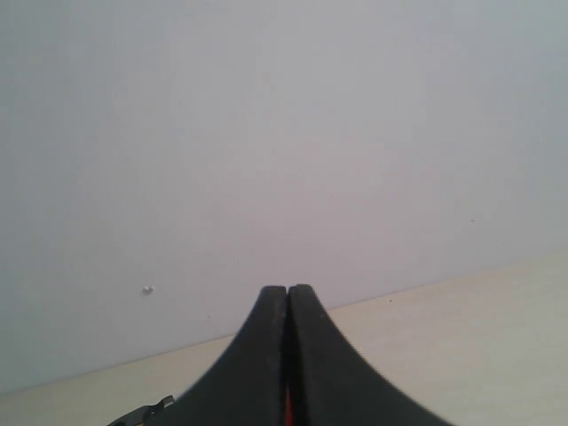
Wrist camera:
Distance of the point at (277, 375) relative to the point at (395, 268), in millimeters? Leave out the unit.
634
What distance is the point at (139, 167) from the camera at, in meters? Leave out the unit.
0.692
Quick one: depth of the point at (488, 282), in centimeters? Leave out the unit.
62.2
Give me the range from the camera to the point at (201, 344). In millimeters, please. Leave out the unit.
771
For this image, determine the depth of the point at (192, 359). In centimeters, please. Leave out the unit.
72.7
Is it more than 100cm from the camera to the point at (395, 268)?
no
